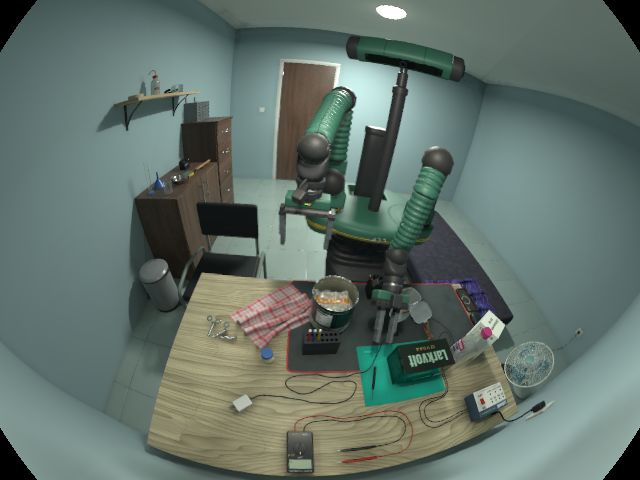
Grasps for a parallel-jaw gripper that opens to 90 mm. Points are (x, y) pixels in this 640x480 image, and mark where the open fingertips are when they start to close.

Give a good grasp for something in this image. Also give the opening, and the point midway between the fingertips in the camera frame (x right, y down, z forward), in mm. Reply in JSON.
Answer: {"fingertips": [[282, 451], [316, 452]], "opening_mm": 89, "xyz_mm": [-53, 552, 394]}

